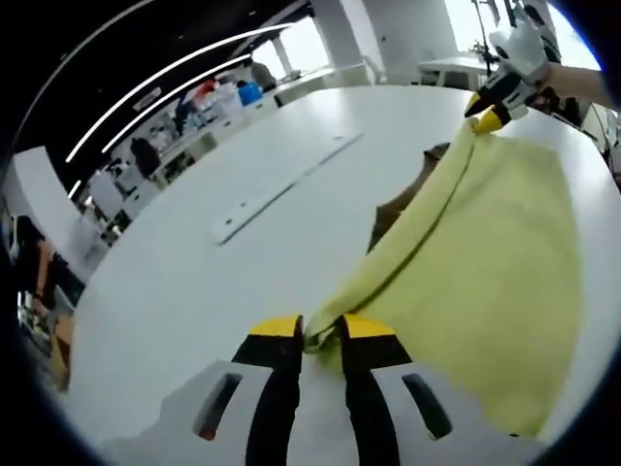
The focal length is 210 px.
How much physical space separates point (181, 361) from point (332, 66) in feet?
15.70

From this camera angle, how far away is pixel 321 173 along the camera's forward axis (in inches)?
11.27

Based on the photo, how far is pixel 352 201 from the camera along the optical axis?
0.22 meters

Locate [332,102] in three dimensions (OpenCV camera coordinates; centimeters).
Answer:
(4.3, -41.8, 58.9)

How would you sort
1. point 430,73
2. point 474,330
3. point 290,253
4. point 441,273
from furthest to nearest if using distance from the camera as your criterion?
point 430,73 → point 290,253 → point 441,273 → point 474,330

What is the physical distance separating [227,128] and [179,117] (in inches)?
146.10

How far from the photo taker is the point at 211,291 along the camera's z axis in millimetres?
198

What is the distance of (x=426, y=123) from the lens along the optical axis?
0.31m

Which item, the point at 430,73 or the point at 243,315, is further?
the point at 430,73

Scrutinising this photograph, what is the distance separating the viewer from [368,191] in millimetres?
225

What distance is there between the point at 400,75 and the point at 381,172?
347.7 centimetres

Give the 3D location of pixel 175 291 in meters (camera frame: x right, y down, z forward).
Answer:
(-0.193, 0.083, 0.217)

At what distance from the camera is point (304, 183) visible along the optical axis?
282 mm

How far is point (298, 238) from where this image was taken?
8.29 inches

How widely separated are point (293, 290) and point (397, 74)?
12.012ft

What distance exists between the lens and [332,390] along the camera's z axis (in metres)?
0.10

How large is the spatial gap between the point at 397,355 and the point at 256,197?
0.28 metres

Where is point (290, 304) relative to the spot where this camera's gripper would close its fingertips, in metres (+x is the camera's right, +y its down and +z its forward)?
(-0.021, 0.011, 0.036)

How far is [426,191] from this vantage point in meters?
0.17

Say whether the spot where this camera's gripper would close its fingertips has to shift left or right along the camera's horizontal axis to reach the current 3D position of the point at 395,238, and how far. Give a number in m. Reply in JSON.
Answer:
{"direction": "right", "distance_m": 0.061}

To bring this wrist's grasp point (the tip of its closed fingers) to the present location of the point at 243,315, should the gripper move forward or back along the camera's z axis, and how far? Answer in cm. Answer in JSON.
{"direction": "forward", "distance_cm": 4.2}

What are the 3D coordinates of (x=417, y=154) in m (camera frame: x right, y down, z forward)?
(0.134, -0.101, 0.245)

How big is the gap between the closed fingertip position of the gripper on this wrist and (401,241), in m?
0.08

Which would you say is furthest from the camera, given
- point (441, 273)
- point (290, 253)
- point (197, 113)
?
point (197, 113)

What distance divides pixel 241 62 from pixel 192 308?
6329 mm

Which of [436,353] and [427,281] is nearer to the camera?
[436,353]

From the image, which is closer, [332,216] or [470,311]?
[470,311]
